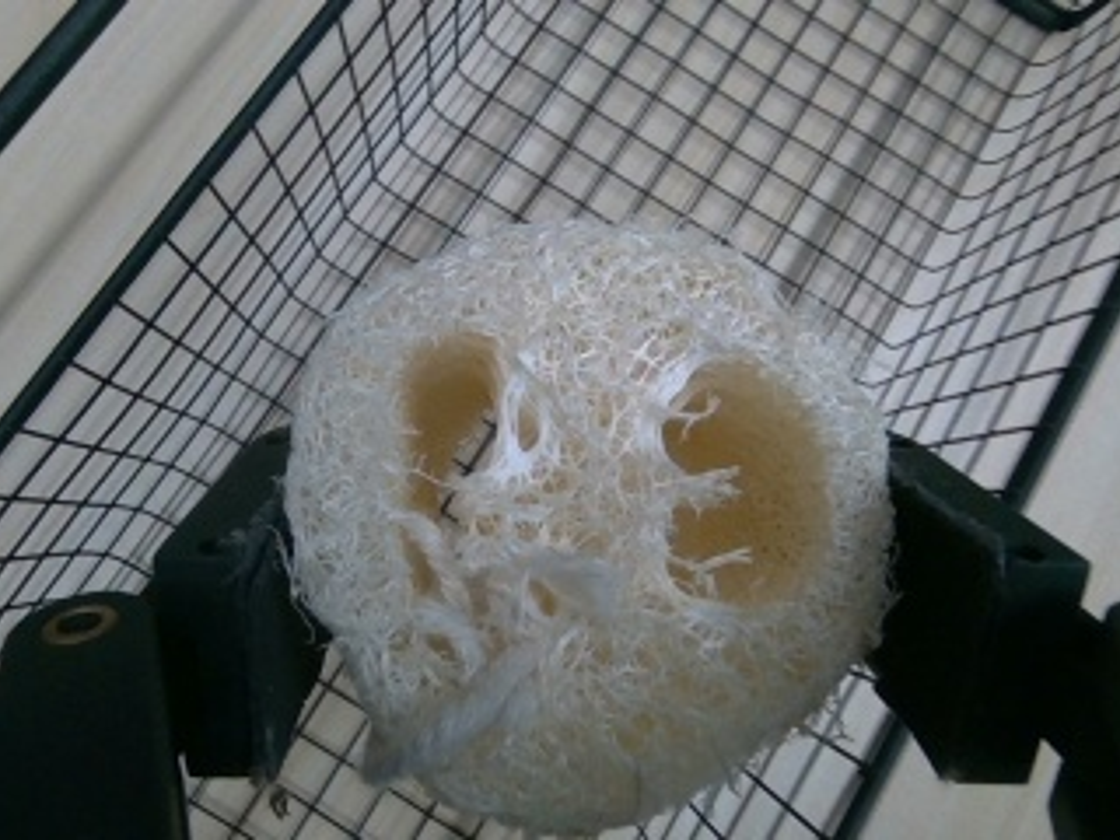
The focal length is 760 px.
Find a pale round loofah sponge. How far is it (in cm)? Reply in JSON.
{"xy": [600, 603], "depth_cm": 7.2}
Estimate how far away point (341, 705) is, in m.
0.190
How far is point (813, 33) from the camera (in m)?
0.226
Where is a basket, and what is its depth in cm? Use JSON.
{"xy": [936, 152], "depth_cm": 22.4}
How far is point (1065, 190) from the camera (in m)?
0.226
